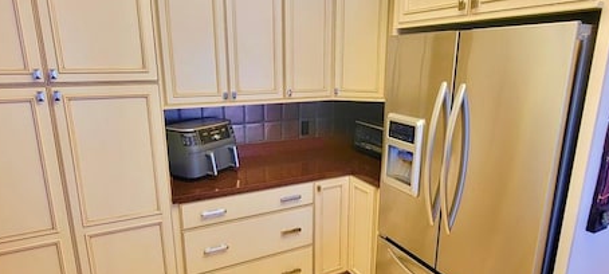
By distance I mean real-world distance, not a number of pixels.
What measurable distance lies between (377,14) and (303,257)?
151cm

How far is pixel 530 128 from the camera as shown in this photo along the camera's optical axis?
1.16 metres

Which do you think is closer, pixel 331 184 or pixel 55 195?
pixel 55 195

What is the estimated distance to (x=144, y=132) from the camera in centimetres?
168

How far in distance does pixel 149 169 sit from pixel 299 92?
945 millimetres

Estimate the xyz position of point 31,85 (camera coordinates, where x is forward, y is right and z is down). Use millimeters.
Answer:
(1478, -1045, -199)

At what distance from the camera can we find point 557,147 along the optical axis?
1.11 meters

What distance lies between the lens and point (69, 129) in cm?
156

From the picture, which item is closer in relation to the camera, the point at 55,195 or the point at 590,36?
the point at 590,36

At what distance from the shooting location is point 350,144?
9.20 ft

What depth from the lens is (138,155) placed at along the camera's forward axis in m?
1.69

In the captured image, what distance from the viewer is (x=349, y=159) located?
96.7 inches

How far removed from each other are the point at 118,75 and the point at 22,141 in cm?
43

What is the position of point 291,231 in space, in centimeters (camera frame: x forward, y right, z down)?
(215, -7, 55)

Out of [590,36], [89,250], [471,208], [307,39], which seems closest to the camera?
[590,36]

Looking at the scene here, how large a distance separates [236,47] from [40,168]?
1038 mm

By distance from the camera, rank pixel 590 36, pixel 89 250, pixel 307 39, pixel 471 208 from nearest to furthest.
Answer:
pixel 590 36 → pixel 471 208 → pixel 89 250 → pixel 307 39

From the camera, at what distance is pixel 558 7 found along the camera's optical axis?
3.68 feet

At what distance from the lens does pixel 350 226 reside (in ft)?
7.44

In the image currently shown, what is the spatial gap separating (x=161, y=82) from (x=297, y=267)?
1301 mm

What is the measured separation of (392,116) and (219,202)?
38.4 inches

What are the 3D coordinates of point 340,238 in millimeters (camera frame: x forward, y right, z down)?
(2297, 227, 634)

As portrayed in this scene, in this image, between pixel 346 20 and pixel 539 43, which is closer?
pixel 539 43
